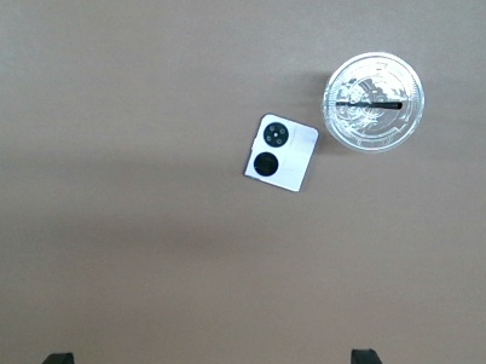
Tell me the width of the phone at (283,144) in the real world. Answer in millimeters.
76 millimeters
